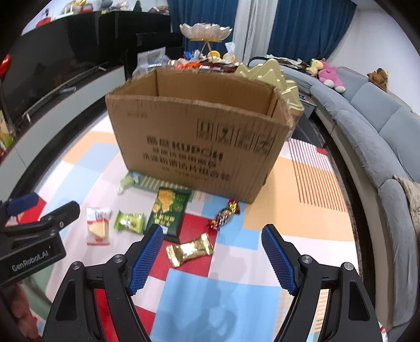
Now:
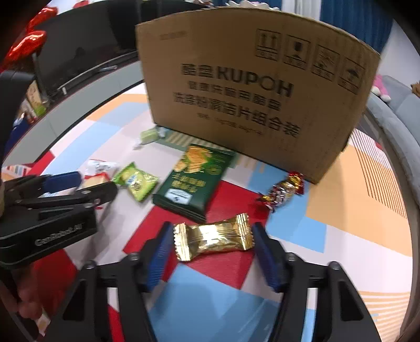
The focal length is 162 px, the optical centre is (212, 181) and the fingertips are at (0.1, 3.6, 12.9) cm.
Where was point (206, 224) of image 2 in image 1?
[182, 244]
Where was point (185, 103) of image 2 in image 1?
[151, 160]
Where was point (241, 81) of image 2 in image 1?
[189, 151]
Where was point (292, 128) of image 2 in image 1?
[225, 176]
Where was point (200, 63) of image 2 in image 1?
[159, 137]
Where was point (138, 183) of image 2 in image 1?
[133, 222]
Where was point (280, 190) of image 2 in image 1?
[221, 216]
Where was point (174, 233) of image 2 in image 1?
[167, 252]
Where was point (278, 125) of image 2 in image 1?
[216, 175]
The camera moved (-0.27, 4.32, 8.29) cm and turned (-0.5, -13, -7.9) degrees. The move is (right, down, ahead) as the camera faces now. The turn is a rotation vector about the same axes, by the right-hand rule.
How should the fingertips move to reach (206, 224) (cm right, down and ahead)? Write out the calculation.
In image 1: (182, 244)
Lens distortion: too large to triangulate
Depth by eye ~ 11.8 cm
Right of the camera ~ -0.5 cm
Down from the camera ~ 3.3 cm
Offset = (right, down, depth) - fingertips = (-0.5, 3.3, 11.8) - (0.1, 3.6, 12.9) = (-0.6, -0.3, -1.1) cm
Is that point where the fingertips would close? yes
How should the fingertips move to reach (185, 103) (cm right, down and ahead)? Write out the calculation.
In image 1: (151, 160)
Lens distortion: too large to triangulate
Depth by eye ~ 16.3 cm
Right of the camera ~ -3.0 cm
Down from the camera ~ -8.6 cm
Offset = (right, down, depth) - fingertips = (-3.0, -8.6, 16.3) - (0.1, 3.6, 12.9) = (-3.1, -12.2, 3.4) cm
Is that point where the fingertips would close? no
